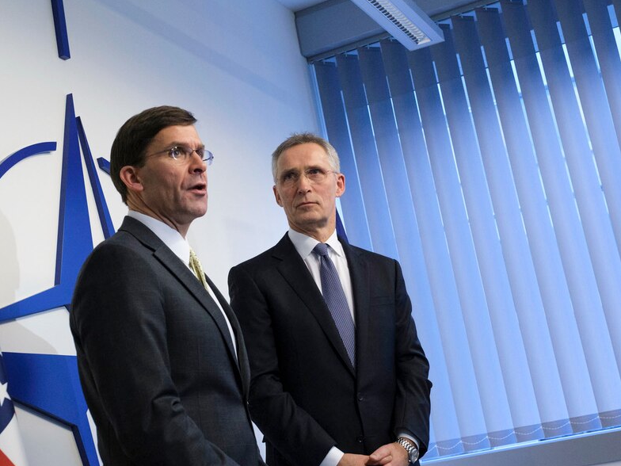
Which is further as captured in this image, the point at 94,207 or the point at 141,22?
the point at 141,22

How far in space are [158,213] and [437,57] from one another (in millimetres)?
2921

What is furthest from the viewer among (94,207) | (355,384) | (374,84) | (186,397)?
(374,84)

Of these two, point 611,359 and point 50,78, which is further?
point 611,359

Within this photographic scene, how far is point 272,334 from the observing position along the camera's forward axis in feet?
8.46

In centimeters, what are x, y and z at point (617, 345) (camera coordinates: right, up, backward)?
(141, -52, -399)

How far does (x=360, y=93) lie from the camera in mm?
4750

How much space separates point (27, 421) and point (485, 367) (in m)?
2.48

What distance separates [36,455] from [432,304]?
2.47 meters

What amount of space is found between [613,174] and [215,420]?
116 inches

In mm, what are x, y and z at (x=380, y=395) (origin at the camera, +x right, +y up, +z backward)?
(207, -481, -2533)

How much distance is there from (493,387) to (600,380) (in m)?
0.49

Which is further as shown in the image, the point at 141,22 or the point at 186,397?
the point at 141,22

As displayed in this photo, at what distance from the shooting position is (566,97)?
14.0 ft

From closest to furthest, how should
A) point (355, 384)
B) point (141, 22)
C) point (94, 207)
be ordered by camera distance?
point (355, 384)
point (94, 207)
point (141, 22)

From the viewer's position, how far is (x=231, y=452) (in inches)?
69.9

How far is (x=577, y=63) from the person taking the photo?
168 inches

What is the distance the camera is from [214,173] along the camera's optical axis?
12.3 ft

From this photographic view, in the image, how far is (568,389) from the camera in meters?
4.03

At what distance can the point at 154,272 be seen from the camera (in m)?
1.76

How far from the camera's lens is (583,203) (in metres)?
4.14

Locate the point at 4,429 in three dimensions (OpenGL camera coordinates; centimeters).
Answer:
(-69, -44, -188)

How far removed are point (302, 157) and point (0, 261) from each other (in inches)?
41.0
